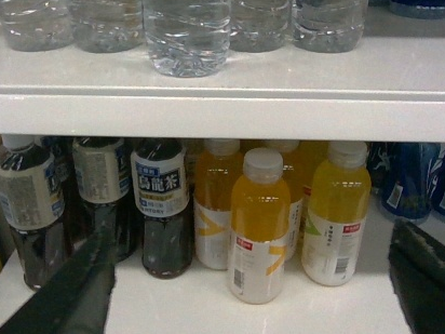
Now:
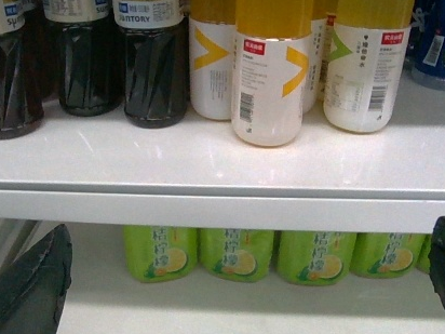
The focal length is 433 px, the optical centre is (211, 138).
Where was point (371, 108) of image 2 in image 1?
[336, 272]
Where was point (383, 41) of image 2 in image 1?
[345, 231]
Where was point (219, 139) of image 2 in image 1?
[218, 293]
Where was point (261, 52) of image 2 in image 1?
[249, 248]
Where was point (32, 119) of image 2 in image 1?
hidden
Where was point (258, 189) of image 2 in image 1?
out of view
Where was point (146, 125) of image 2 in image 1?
[160, 276]
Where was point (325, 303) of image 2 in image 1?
out of view
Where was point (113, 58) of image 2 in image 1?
[133, 220]
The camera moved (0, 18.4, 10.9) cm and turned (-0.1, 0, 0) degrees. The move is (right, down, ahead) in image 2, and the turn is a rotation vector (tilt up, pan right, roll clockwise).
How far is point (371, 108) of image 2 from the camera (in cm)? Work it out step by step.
In image 1: (336, 272)
Lens distortion: small
Corrected for the turn = (336, 272) rotated by (0.1, 0, 0) degrees = (336, 271)
Shift in y = 271 - 108 = 163 px
Pixels from centre = 271 - 138 = 133 px
Depth = (focal length · move down - pixels from centre · move ahead) / shift = (433 · 18.4 - 133 · 10.9) / 163 = (7967.2 - 1449.7) / 163 = 6517.5 / 163 = 40.0 cm
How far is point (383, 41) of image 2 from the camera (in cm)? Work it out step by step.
In image 1: (345, 231)
Lens distortion: small
Corrected for the turn = (345, 231) rotated by (0.1, 0, 0) degrees = (345, 230)
Shift in y = 230 - 41 = 189 px
Pixels from centre = 230 - 138 = 92 px
Depth = (focal length · move down - pixels from centre · move ahead) / shift = (433 · 18.4 - 92 · 10.9) / 189 = (7967.2 - 1002.8) / 189 = 6964.4 / 189 = 36.8 cm
